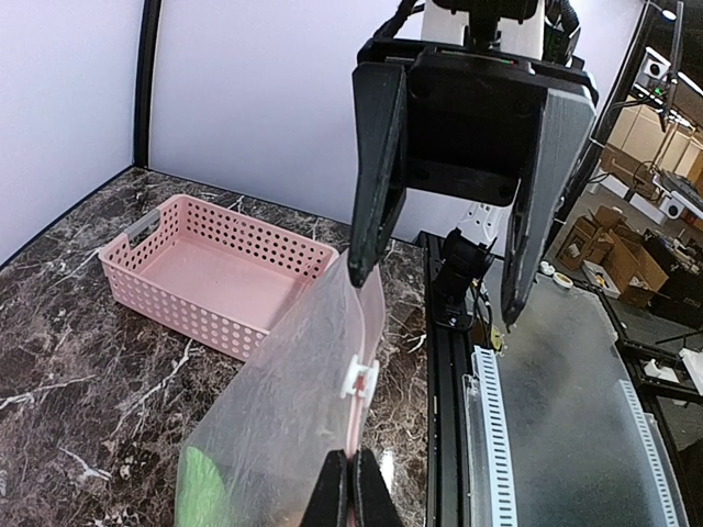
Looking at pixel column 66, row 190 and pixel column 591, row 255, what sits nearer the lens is pixel column 66, row 190.
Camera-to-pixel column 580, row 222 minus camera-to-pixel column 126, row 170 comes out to 2049 millimeters.
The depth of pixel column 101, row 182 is 723 millimeters.
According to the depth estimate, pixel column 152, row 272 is 543 millimeters from the camera.
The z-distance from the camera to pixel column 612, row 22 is 519 millimeters.
